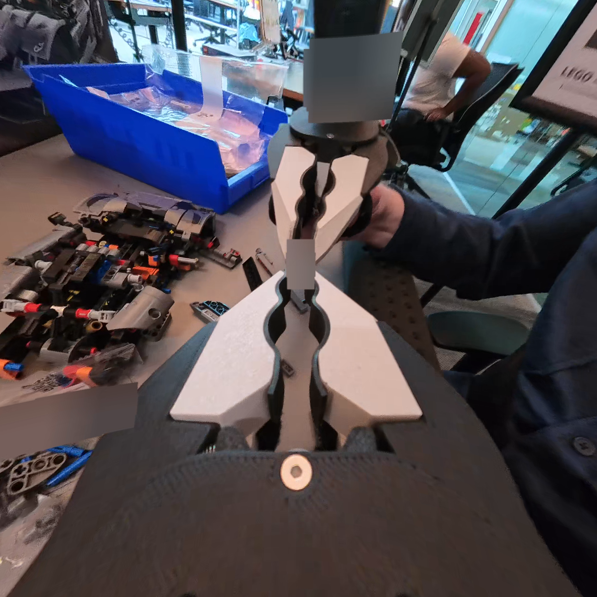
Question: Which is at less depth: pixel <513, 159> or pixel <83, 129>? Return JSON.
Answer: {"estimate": "pixel <83, 129>"}

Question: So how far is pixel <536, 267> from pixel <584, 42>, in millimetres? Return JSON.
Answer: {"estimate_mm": 417}

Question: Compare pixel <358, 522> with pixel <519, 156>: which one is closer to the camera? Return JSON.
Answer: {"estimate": "pixel <358, 522>"}

